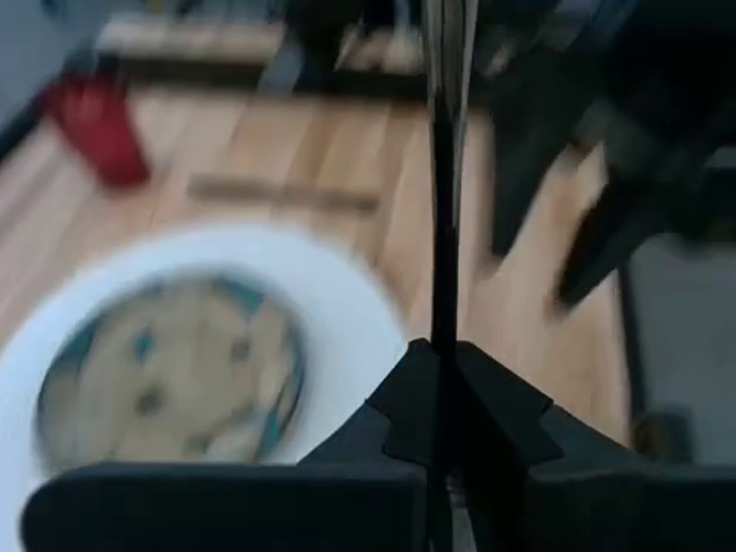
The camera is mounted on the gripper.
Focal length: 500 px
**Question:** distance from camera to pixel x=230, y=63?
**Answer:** ~0.732 m.

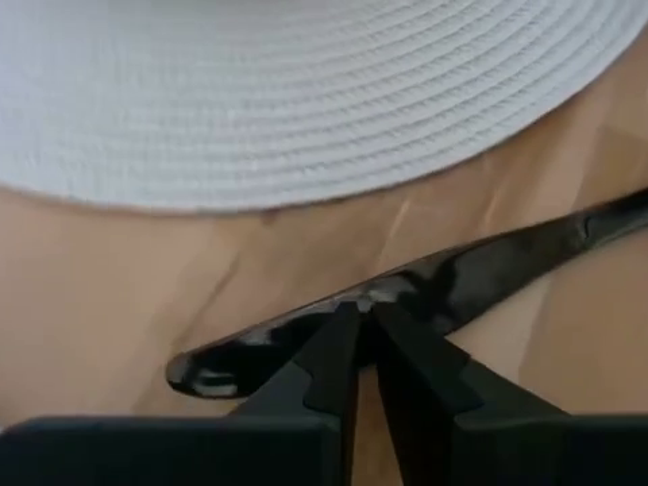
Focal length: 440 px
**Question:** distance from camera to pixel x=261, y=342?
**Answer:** ~0.096 m.

